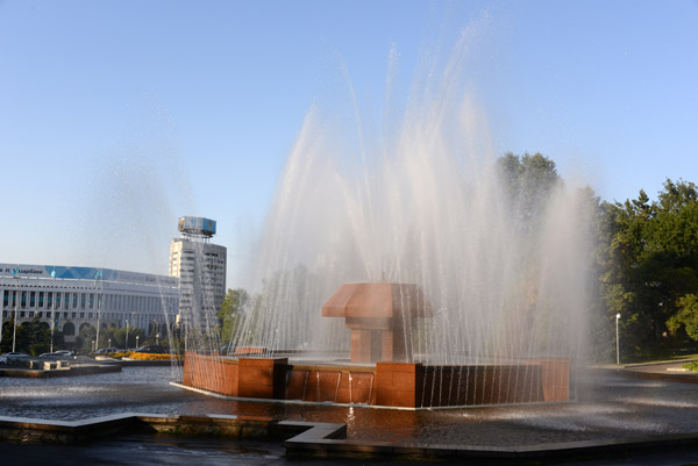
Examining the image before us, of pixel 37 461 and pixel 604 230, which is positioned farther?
pixel 604 230

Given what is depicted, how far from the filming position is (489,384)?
1658 cm

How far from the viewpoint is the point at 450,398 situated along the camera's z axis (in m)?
16.0

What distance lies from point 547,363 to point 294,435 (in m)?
9.13

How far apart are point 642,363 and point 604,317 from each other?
3.97 meters

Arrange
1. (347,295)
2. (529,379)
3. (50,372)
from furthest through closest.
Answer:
(50,372), (347,295), (529,379)

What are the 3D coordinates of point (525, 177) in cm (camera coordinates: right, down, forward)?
(1546, -490, 5622)

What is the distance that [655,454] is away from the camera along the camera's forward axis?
33.8 ft

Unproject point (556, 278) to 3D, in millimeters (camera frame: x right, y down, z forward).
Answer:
(12897, 2818, 39812)

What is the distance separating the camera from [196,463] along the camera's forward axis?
29.8 feet

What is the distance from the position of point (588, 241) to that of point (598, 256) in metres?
1.71

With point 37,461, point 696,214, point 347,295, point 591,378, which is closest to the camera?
point 37,461

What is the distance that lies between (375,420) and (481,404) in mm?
3902

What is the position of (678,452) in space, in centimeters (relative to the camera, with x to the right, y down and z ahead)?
(541, 361, 1052)

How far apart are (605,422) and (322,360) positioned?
997 cm

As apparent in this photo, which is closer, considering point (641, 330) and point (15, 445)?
point (15, 445)

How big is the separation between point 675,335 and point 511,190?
84.5ft

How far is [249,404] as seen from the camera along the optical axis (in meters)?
16.0

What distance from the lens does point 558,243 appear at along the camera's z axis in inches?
1047

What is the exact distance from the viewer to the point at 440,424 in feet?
43.3

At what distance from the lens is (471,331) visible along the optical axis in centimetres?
5119

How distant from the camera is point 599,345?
149 ft
